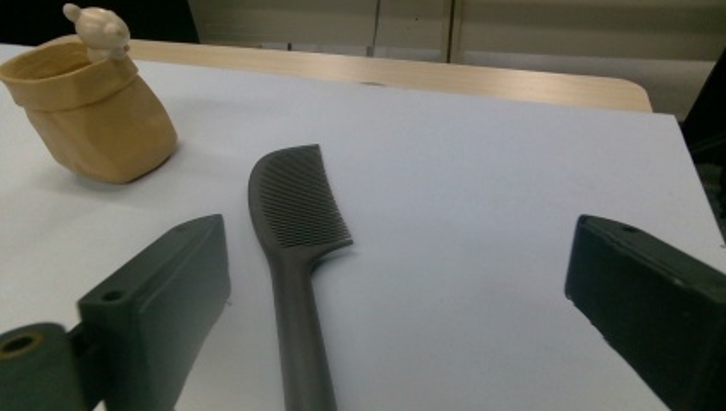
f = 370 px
How far away does point 485,59 sit from the point where this was shot? A rough figure will do.
Answer:
Roughly 135 centimetres from the viewpoint.
Is point 24,372 at a shallower depth than point 692,184? (yes/no)
Answer:
yes
Using depth, how far is point 172,367 from point 24,372? A rough figure will do.
Answer:
2 centimetres
